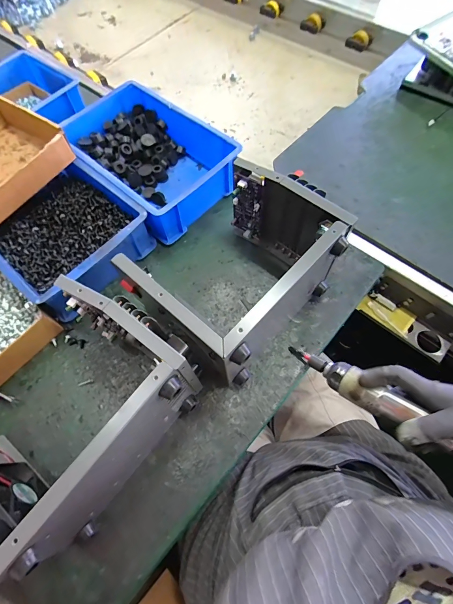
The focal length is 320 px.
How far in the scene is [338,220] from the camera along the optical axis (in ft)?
1.24

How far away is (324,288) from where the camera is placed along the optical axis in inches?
18.79

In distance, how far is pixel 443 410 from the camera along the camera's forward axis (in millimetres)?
315

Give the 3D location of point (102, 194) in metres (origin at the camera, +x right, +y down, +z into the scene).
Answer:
(-0.206, -0.179, 0.528)

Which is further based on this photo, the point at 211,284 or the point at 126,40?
the point at 126,40

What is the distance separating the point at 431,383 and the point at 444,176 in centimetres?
50.8

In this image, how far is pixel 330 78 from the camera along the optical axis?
0.85 metres

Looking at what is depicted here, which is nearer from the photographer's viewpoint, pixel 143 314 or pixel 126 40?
pixel 143 314

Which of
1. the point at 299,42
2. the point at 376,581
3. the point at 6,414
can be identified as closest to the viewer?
the point at 376,581

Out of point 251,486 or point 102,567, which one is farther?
point 251,486

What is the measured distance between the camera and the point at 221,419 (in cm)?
42.7

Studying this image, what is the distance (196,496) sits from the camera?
392 millimetres

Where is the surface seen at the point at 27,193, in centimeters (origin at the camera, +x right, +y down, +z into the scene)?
(-30.6, -16.7, 48.7)

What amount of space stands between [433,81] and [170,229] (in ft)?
2.10

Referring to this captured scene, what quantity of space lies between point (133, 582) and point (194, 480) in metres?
0.12

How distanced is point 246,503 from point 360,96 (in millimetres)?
798

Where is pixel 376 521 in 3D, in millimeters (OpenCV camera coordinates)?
(127, 186, 267)

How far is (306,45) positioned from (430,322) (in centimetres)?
86.4

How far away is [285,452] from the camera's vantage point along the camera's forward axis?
495mm

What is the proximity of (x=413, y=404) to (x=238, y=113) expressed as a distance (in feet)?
2.58

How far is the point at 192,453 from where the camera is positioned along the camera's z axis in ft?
1.35

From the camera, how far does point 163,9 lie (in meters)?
1.04

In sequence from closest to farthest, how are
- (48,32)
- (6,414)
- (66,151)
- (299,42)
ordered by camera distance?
(6,414) < (66,151) < (299,42) < (48,32)
